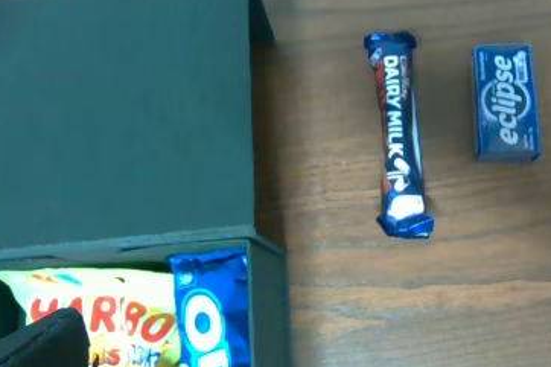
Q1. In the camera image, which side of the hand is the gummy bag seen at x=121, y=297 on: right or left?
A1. left

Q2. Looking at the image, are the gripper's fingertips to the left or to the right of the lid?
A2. right

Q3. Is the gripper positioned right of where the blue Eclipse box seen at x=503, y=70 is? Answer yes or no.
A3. No

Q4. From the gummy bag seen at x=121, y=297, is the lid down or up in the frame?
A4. up

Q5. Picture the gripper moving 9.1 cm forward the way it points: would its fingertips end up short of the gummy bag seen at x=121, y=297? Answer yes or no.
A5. Yes

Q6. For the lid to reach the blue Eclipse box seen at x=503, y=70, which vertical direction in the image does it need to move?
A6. up

